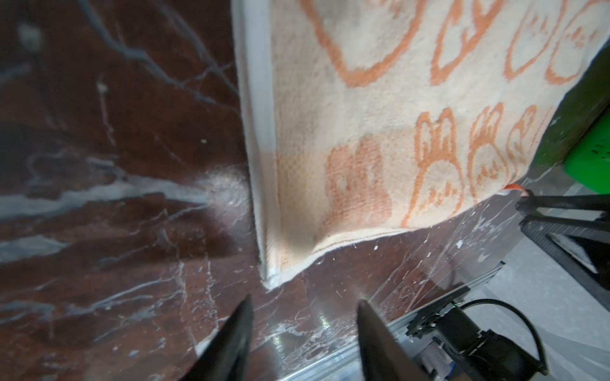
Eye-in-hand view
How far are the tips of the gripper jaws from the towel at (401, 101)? 95 mm
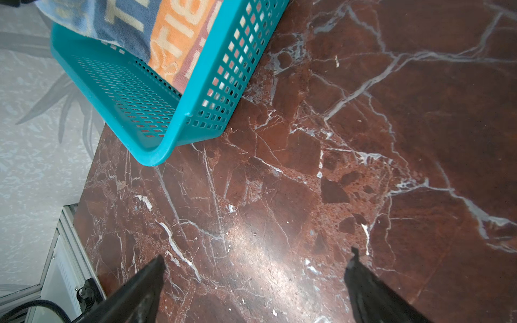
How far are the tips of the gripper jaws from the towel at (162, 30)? 303 mm
